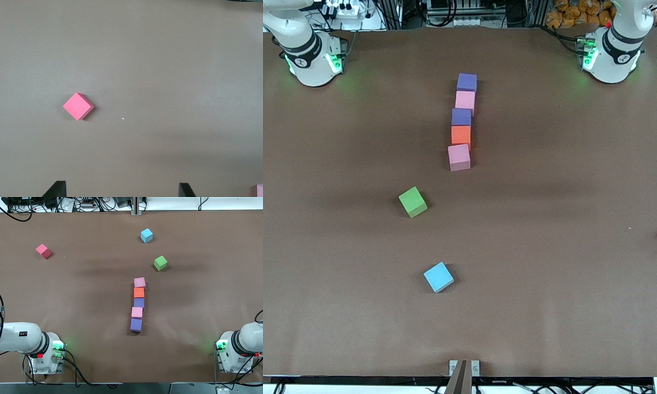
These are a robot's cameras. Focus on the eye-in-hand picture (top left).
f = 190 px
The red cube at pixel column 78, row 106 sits 557 mm from the camera.
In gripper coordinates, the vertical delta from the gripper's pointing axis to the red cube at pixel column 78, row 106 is 69 mm up.
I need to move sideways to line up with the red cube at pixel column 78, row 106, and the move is 155 mm left.
